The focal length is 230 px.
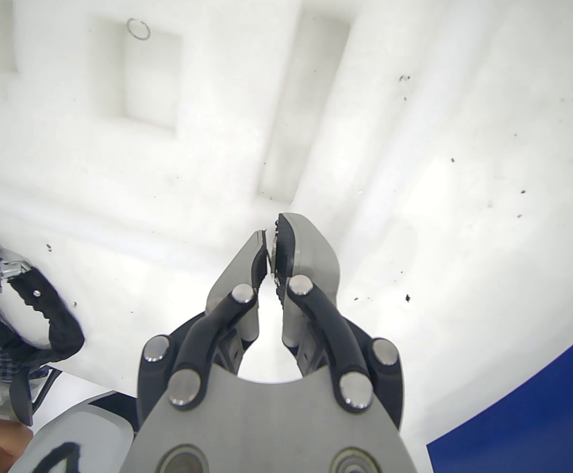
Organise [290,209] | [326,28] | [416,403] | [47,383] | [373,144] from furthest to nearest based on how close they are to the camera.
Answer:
[47,383] > [416,403] > [290,209] > [373,144] > [326,28]

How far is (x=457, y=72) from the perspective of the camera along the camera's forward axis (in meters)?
0.104

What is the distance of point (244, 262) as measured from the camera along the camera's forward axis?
0.103m

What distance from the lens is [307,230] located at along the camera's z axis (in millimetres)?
106

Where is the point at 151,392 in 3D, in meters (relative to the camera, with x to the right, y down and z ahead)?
(-0.038, 0.043, 0.061)

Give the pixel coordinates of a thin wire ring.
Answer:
[139, 29]

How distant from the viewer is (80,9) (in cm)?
9.3

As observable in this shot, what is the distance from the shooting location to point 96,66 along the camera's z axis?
108 millimetres

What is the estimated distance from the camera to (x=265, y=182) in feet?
0.433

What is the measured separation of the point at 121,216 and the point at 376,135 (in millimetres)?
176

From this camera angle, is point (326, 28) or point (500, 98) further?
point (500, 98)

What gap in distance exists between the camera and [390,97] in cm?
10.7

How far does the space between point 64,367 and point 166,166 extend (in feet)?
1.473

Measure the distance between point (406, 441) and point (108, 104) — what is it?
1.828 ft

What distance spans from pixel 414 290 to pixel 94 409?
2.012ft

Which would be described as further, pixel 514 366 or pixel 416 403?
pixel 416 403

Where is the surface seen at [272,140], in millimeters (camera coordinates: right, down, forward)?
(-8, -52, 119)

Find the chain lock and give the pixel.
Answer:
[58, 322]

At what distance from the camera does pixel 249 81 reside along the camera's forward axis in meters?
0.106
